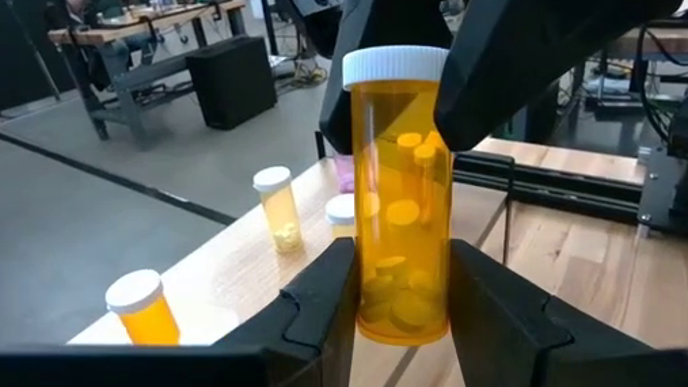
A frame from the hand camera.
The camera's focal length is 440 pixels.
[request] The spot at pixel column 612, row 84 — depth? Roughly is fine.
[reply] Roughly 2.24 metres.
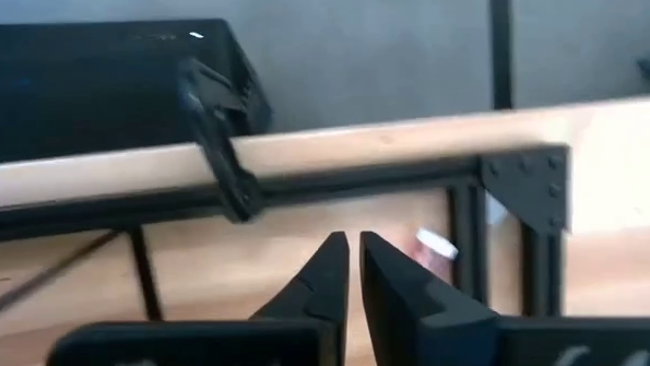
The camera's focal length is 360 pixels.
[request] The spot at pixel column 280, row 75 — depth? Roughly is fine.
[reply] Roughly 1.03 metres.
